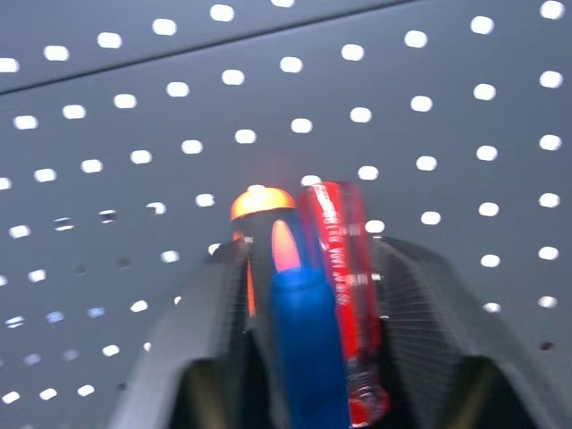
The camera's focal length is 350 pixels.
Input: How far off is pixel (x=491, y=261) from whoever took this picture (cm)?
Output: 14.6
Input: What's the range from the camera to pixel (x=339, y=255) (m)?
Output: 0.085
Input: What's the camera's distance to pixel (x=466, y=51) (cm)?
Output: 13.3
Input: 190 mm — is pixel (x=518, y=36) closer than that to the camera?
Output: yep
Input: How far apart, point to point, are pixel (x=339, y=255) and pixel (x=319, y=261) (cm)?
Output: 0.6
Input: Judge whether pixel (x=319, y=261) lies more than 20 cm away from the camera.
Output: nope
